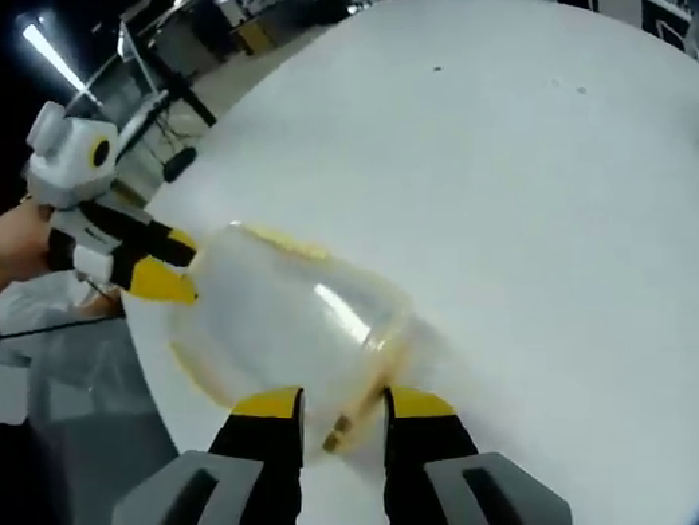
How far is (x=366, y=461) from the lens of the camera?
16.2cm

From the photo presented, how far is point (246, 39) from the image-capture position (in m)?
3.377

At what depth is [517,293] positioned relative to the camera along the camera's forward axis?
0.574 feet

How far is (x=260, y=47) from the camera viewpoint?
3530 mm

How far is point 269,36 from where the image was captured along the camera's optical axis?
11.125 ft

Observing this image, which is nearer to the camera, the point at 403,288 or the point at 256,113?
the point at 403,288

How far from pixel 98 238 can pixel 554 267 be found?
33.0cm

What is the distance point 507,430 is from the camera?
0.137 metres

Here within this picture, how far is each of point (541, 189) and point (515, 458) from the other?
0.683 feet

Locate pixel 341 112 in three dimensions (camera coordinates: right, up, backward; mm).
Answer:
(-10, 213, -362)

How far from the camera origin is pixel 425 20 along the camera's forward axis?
1.504 feet

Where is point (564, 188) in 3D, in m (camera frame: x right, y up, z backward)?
(0.187, 0.062, -0.189)

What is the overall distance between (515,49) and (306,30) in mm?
4884

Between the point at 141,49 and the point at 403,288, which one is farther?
the point at 141,49

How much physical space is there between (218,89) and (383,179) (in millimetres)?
4605

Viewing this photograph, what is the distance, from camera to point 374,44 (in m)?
0.460
